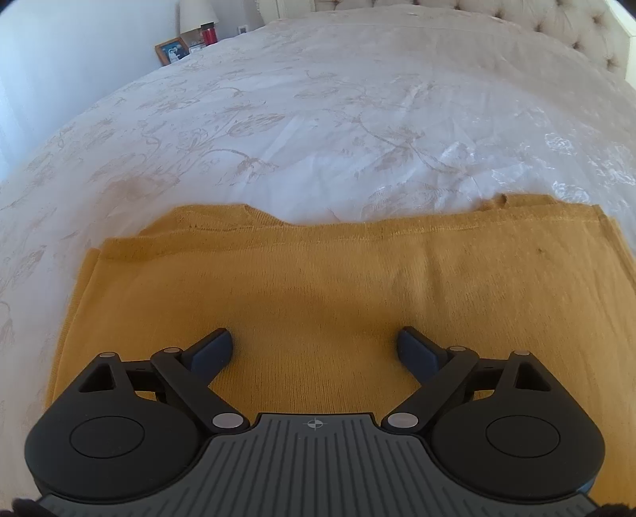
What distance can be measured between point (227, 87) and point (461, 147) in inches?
14.62

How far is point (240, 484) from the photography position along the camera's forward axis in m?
0.042

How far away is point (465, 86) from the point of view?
0.353 m

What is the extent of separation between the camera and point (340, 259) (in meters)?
0.164

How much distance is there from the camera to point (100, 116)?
1.385ft

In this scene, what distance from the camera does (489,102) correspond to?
0.314m

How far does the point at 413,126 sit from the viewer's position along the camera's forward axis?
0.264m

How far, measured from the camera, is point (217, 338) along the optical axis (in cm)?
12.0

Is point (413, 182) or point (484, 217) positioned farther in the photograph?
point (413, 182)

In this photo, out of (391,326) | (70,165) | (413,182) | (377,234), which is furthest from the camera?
(70,165)

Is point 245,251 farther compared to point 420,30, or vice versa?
point 420,30

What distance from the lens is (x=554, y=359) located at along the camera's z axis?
10.8 centimetres

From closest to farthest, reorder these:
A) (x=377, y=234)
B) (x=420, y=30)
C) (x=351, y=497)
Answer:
(x=351, y=497)
(x=377, y=234)
(x=420, y=30)

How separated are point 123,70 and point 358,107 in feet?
4.518

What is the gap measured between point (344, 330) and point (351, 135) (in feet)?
0.641

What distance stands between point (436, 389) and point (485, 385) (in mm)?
26

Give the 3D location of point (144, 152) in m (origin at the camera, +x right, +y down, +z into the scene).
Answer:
(-0.200, -0.134, 0.287)

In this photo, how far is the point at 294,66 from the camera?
0.451 meters

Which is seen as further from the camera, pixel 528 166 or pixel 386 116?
pixel 386 116

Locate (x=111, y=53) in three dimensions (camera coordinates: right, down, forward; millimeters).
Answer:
(-942, -987, 836)

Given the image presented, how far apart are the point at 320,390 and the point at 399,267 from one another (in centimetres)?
7.7

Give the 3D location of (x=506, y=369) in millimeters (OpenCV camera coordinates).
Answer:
(61, 33, 77)

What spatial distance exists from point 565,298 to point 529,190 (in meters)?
0.113
